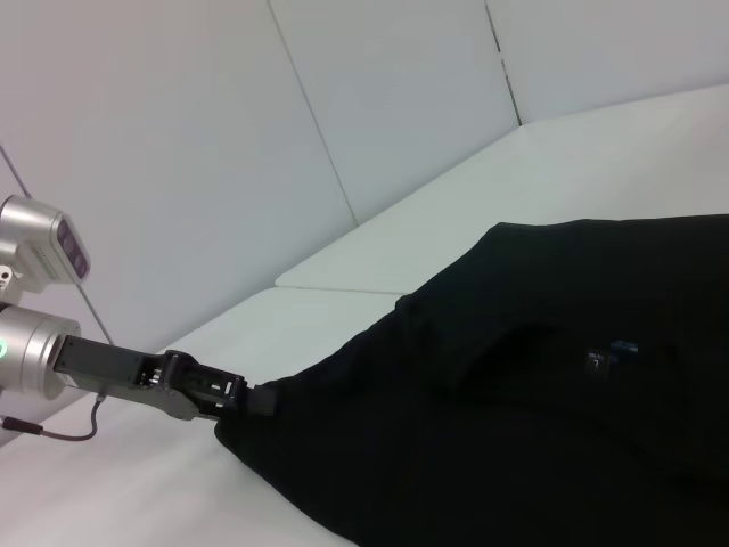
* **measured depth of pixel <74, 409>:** 760 millimetres
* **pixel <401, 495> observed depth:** 399 millimetres
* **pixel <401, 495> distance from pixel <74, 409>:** 497 millimetres
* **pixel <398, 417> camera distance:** 477 millimetres
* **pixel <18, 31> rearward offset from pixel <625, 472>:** 388 millimetres
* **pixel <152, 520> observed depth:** 487 millimetres
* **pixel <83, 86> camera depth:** 780 millimetres
